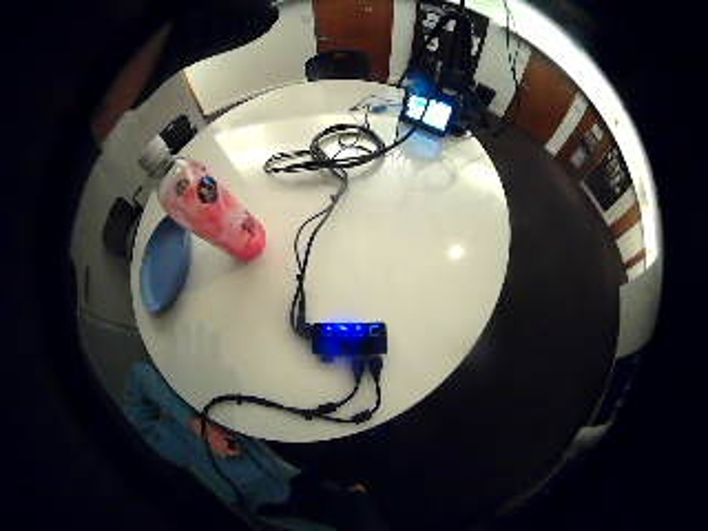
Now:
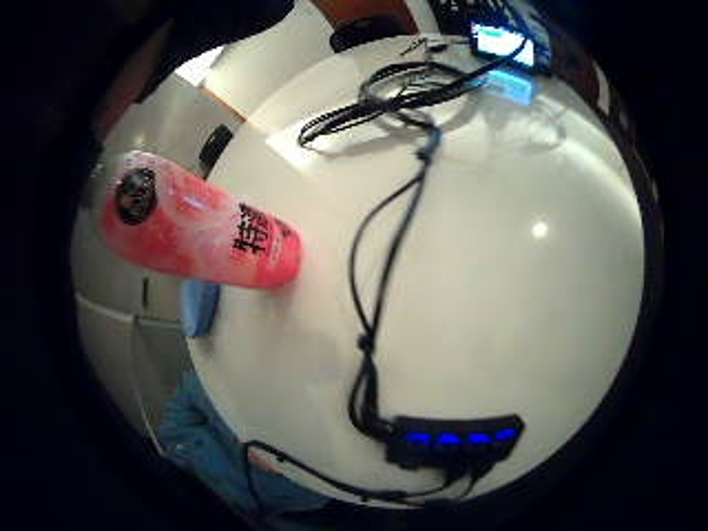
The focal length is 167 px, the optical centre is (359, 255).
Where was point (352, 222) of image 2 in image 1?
[294, 228]
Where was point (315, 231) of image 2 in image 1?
[272, 231]
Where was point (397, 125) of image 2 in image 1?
[328, 174]
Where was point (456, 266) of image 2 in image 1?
[341, 251]
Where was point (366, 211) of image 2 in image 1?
[301, 222]
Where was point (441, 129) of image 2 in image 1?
[351, 181]
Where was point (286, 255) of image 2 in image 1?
[257, 241]
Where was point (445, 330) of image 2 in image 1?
[335, 278]
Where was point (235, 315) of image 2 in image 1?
[204, 286]
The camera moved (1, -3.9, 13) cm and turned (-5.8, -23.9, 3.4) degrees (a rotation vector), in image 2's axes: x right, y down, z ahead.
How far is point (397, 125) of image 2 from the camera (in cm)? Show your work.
In image 1: (328, 174)
Lens distortion: too large to triangulate
Depth by eye ≈ 14.6 cm
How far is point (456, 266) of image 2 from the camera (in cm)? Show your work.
In image 1: (341, 251)
Lens distortion: too large to triangulate
Depth by eye ≈ 9.7 cm
